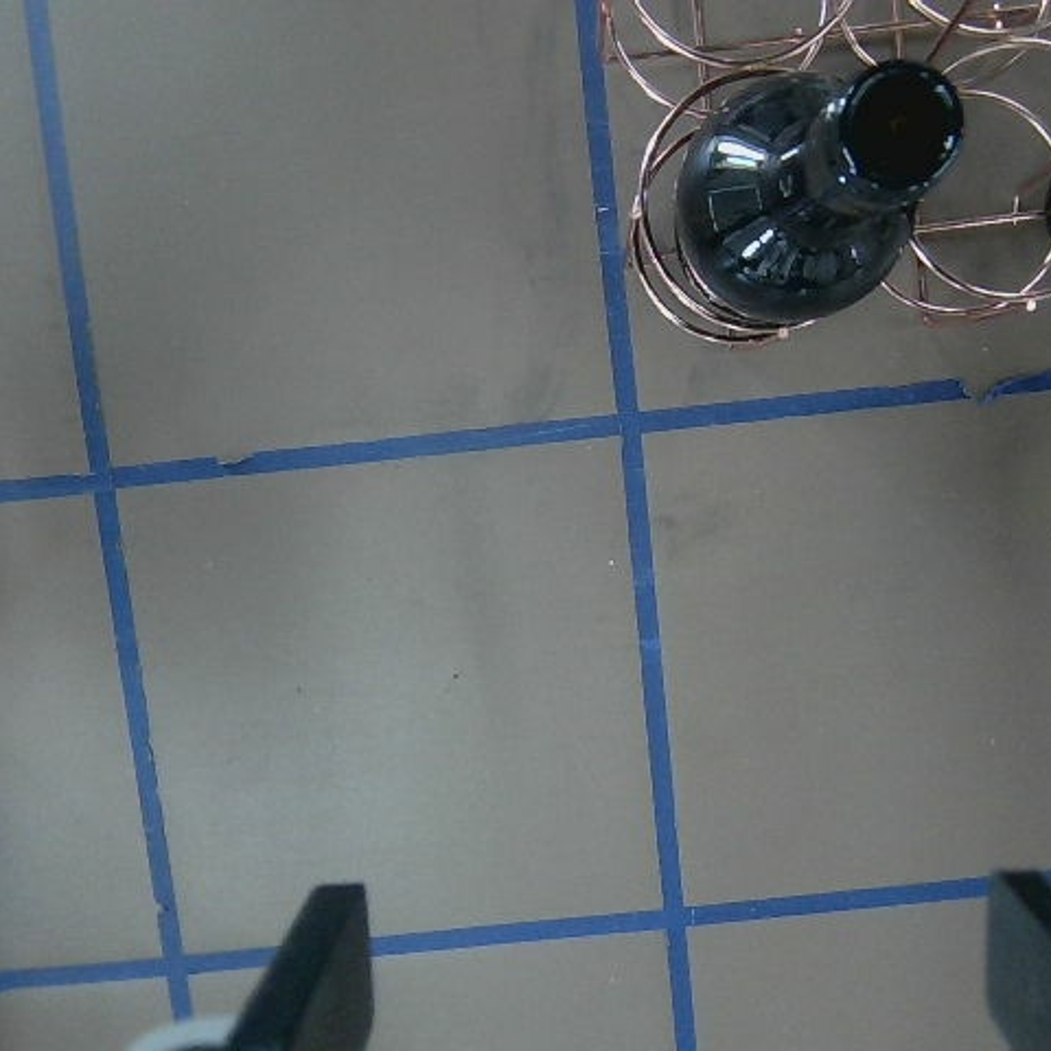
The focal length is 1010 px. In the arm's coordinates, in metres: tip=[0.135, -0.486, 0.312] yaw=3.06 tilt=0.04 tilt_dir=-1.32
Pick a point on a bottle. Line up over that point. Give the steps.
Bottle: at (782, 152)
Where the gripper would land: (633, 613)
Error right in the image ≈ 0.040 m
Error up in the image ≈ 0.153 m
Image right, in the arm's axes = (cos(yaw), sin(yaw)) = (cos(3.06), sin(3.06)) = (-0.997, 0.082)
Image up, in the arm's axes = (-sin(yaw), cos(yaw)) = (-0.082, -0.997)
Move = error right × image right + error up × image up = 0.040 × (-0.997, 0.082) + 0.153 × (-0.082, -0.997) = (-0.052, -0.149) m
New position = tip + move = (0.135, -0.486) + (-0.052, -0.149) = (0.083, -0.635) m
Distance to move = √((-0.052)² + (-0.149)²) = 0.158 m
Lined up to begin with (within 0.02 m)? 0.158 ≥ 0.02, so no
